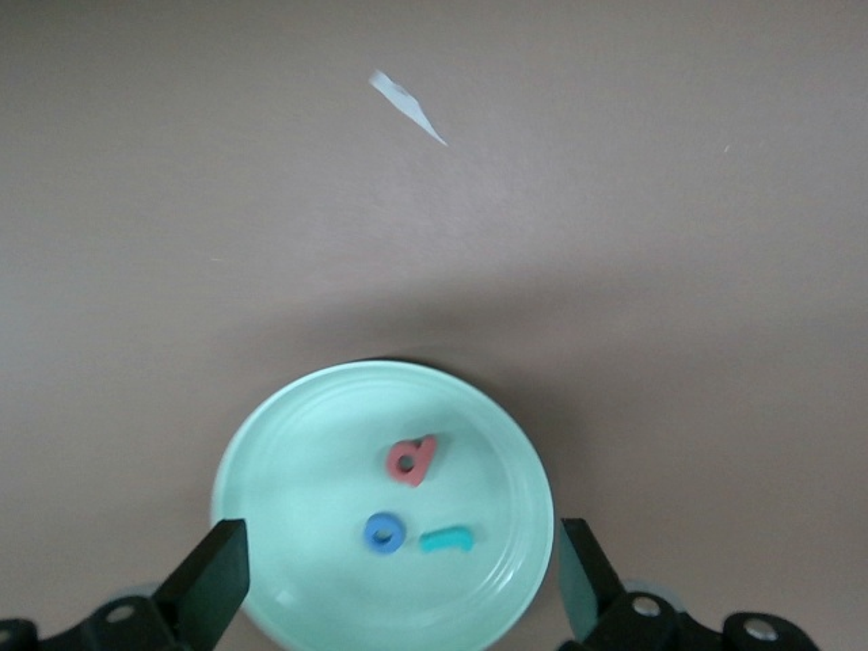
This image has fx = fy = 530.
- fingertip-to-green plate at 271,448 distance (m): 0.174
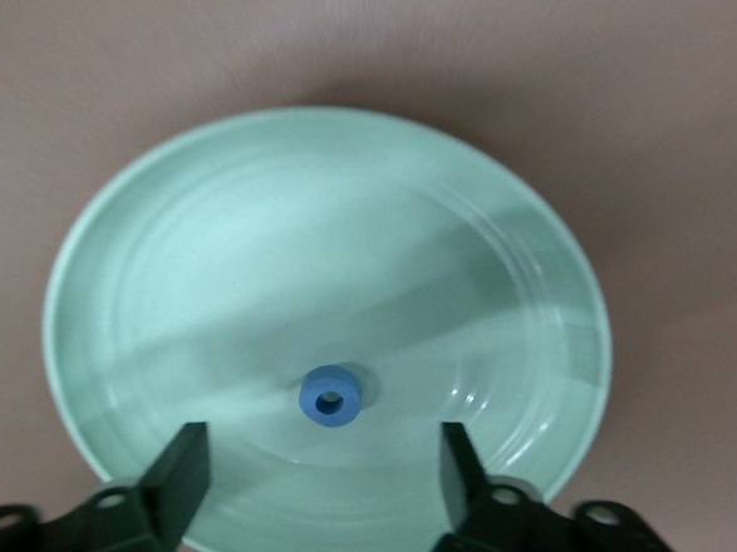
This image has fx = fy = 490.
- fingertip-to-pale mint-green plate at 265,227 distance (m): 0.076
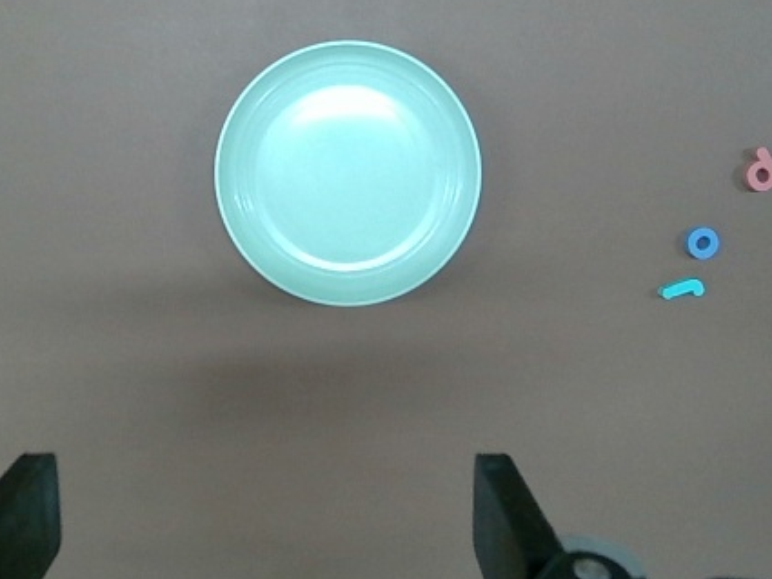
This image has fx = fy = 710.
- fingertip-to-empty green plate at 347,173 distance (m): 0.390
